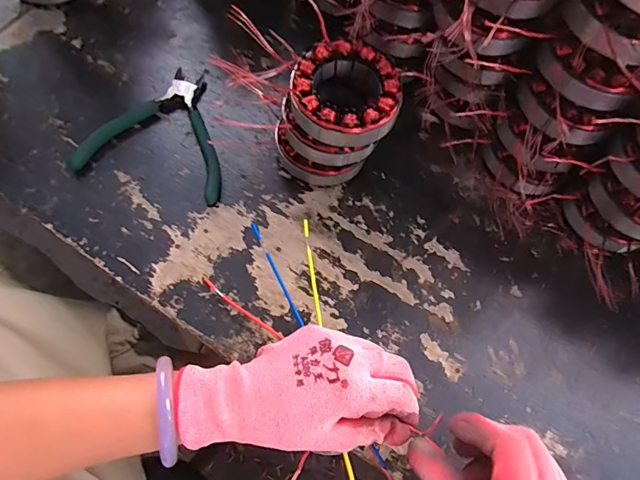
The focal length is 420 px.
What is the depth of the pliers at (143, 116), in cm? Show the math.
Edge pixels: (66, 168), (221, 168)
Real size across the line of sight ≈ 15.0 cm
Size in the image = 221 - 66 = 155 px
Depth = focal length × real size / size in the image = 420 × 15.0 / 155 = 40.6 cm
